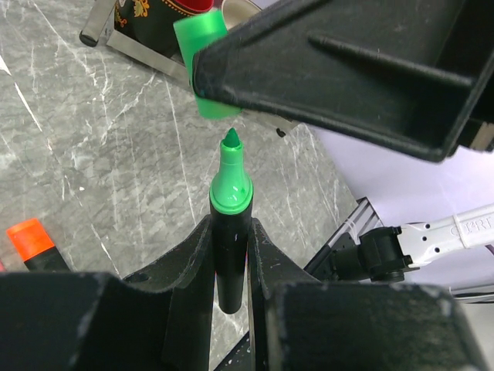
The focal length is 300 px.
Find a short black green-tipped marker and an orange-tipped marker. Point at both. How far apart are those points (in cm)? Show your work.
Short black green-tipped marker: pixel (232, 187), depth ≈ 10.9 cm
Orange-tipped marker: pixel (38, 251), depth ≈ 27.0 cm
Difference across the image ≈ 19.1 cm
Depth difference = 27.0 − 10.9 = 16.1 cm
Straight-line distance = √(difference across the image² + depth difference²) = √(19.1² + 16.1²) = 25.0 cm
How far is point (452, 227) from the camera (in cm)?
42.2
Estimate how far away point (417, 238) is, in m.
0.45
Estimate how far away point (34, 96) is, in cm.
33.9
